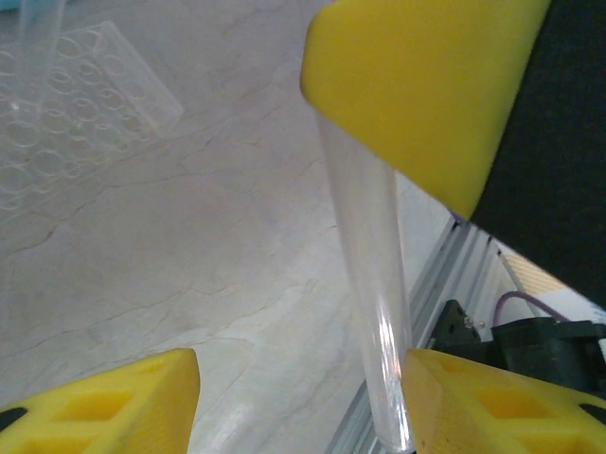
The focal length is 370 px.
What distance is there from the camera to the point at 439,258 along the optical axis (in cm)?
49.1

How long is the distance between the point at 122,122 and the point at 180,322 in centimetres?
14.6

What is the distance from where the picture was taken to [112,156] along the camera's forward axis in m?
0.25

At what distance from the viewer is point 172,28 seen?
12.81 inches

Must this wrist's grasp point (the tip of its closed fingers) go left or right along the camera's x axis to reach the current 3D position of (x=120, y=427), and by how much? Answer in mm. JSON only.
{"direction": "left", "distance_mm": 29}

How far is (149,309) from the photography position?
232 mm

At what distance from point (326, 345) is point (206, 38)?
0.989 ft

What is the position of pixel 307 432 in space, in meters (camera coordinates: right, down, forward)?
(0.007, 0.151, 0.272)

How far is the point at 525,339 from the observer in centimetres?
30.4

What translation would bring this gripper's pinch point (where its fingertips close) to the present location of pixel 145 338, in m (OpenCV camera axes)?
(-0.094, 0.032, 0.133)

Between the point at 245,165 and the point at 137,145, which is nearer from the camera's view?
the point at 137,145

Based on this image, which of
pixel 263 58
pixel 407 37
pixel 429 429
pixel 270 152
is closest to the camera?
pixel 407 37

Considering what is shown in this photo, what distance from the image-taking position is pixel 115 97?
10.47 inches

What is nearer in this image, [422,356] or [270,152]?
[422,356]

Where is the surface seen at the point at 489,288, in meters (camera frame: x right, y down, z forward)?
(0.283, 0.090, 0.546)

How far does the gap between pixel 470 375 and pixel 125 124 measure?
0.879 feet

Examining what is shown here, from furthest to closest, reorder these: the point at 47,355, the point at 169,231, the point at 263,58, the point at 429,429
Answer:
1. the point at 263,58
2. the point at 169,231
3. the point at 47,355
4. the point at 429,429

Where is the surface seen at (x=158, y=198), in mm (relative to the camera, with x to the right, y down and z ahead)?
(-98, -21, 262)

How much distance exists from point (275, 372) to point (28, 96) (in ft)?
0.81

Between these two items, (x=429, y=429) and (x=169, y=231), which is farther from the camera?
(x=169, y=231)

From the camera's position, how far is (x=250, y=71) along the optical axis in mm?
372

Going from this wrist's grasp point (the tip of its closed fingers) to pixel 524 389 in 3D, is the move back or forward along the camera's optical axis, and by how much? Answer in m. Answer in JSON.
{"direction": "back", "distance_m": 0.024}

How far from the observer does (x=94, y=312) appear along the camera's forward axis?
0.21 metres

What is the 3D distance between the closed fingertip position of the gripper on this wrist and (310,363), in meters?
0.22

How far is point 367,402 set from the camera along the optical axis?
32.1 cm

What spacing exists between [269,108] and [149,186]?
0.16 m

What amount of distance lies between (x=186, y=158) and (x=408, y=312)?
11.00 inches
